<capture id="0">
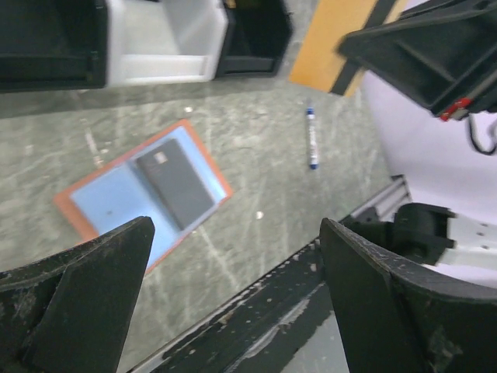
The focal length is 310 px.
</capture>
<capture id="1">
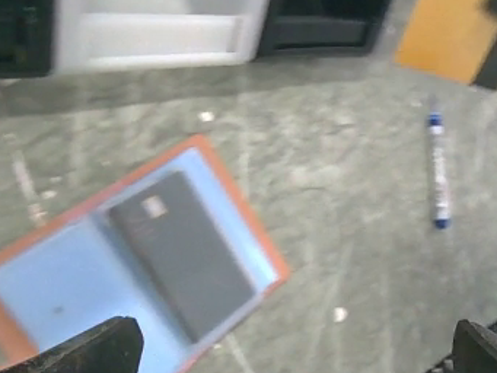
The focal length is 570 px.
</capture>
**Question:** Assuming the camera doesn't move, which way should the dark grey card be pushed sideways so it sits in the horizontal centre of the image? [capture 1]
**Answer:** Right.

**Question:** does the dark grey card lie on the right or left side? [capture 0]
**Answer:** Left.

